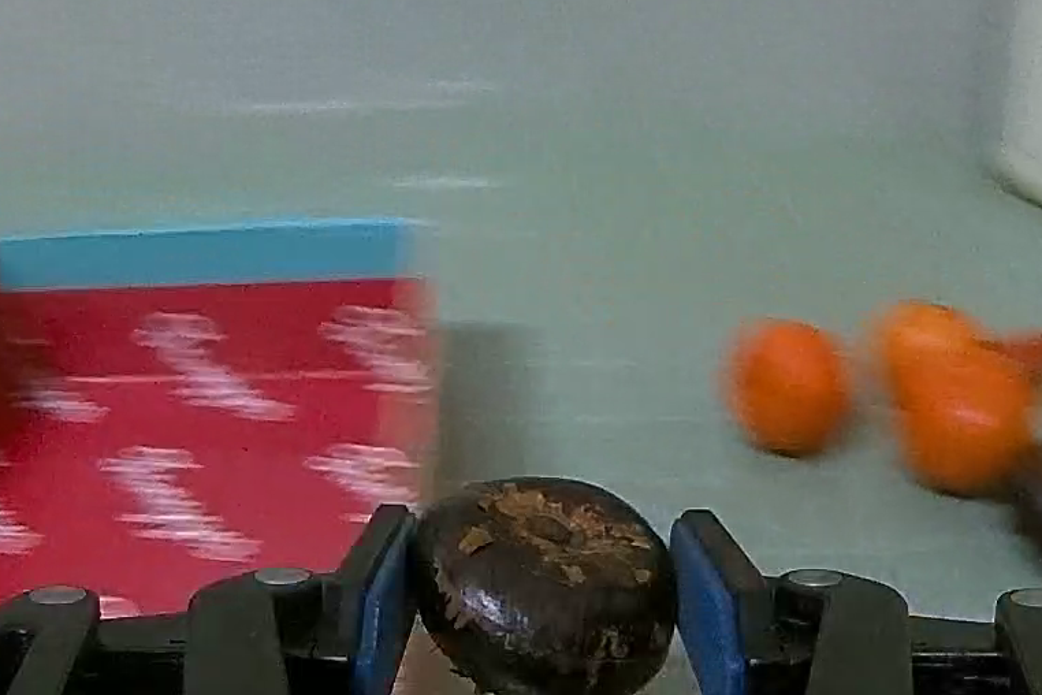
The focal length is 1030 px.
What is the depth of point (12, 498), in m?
0.287
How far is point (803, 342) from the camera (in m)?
0.299
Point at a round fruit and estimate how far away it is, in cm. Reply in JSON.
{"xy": [788, 382], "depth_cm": 29.4}
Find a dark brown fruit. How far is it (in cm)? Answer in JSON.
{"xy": [544, 586], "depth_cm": 11.6}
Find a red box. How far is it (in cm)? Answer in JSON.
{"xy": [141, 419], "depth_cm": 32.7}
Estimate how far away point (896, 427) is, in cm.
31.8
